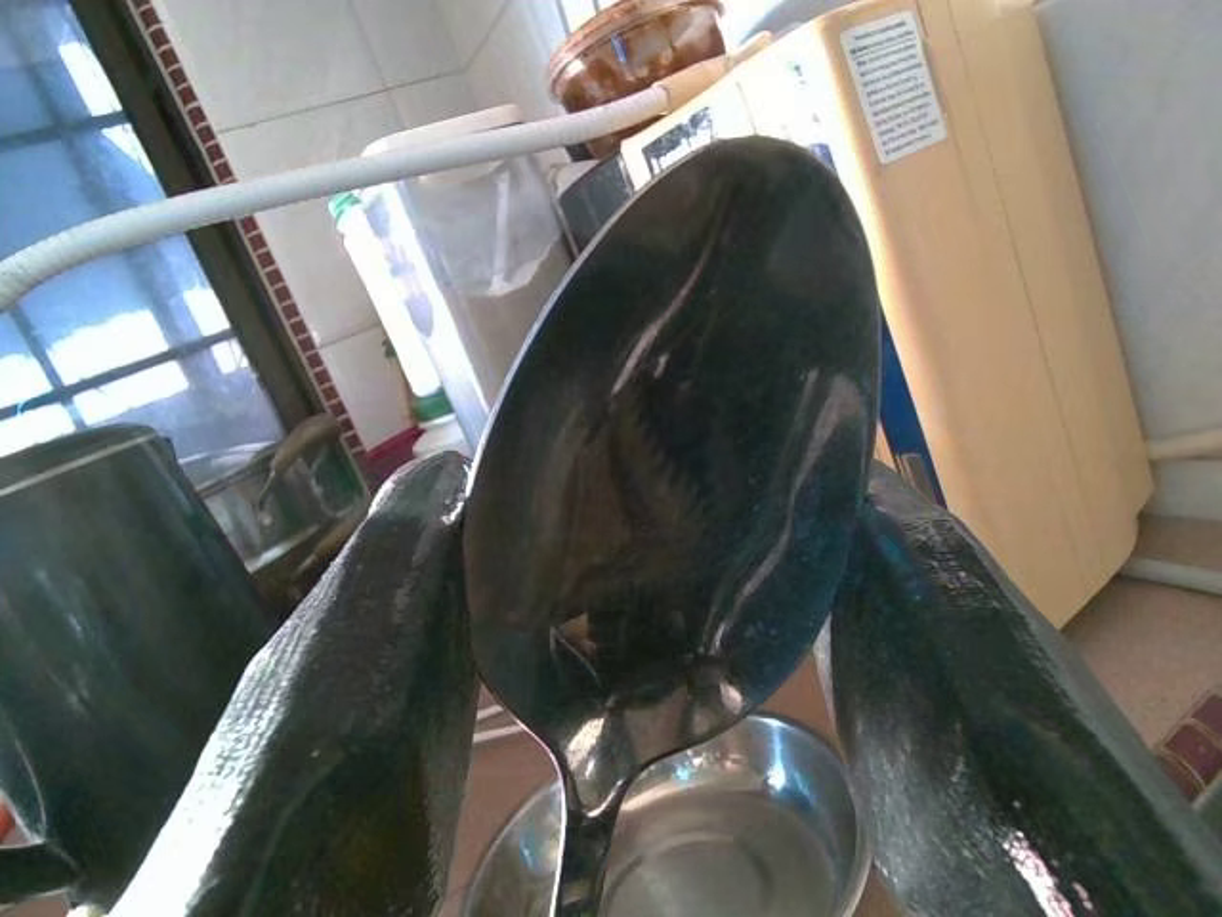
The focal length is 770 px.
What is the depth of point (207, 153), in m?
0.812
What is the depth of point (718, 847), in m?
0.320
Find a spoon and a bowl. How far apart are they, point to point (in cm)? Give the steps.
Spoon: pixel (673, 463), depth ≈ 8.1 cm
Bowl: pixel (739, 826), depth ≈ 32.2 cm
Offset in the image plane ≈ 16.6 cm
Depth offset = 32.2 - 8.1 = 24.1 cm
Distance = √(offset in the image plane² + depth offset²) = √(16.6² + 24.1²) = 29.3 cm
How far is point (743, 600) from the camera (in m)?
0.086
